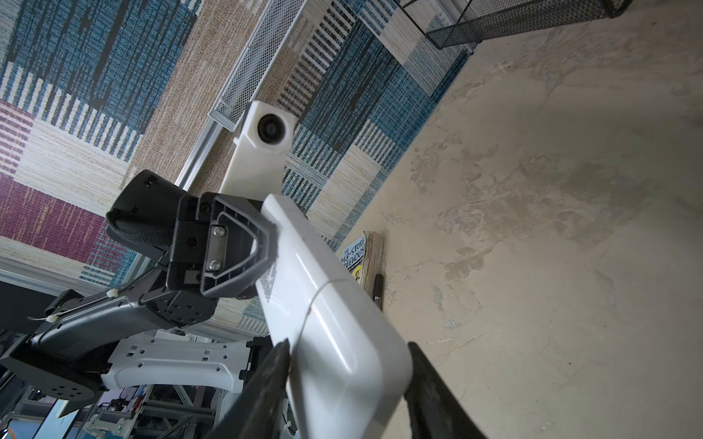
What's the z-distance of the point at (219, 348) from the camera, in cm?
approx. 42.0 cm
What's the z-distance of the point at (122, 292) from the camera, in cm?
approx. 28.5 cm
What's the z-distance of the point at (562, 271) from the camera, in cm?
approx. 25.4 cm
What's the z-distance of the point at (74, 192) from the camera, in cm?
approx. 54.0 cm
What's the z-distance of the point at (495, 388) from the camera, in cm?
approx. 25.6 cm
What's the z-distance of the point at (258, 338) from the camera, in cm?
approx. 44.8 cm
